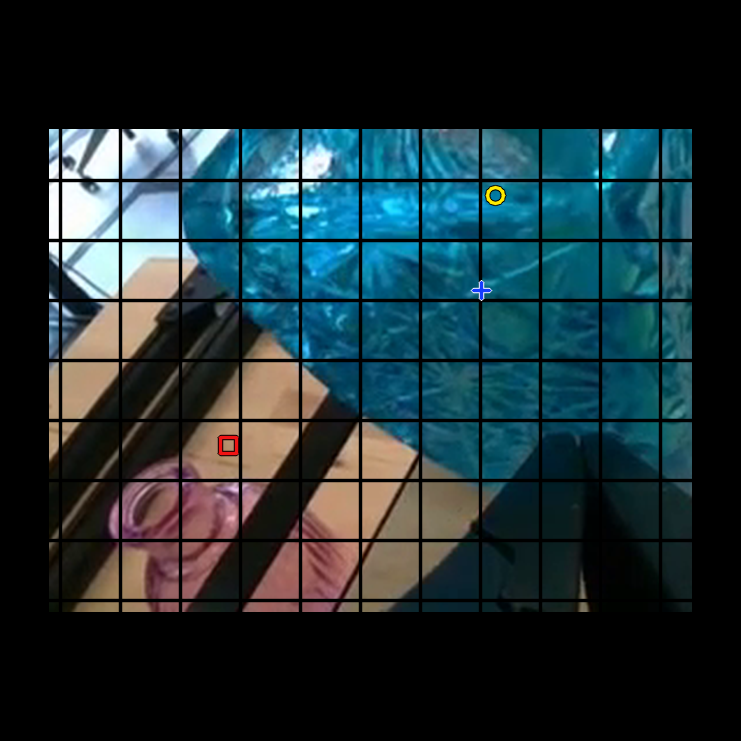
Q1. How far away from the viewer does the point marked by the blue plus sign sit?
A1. 9 cm

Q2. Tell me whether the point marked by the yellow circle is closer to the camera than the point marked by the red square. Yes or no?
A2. yes

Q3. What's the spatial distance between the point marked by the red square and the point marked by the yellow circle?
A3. 39 cm

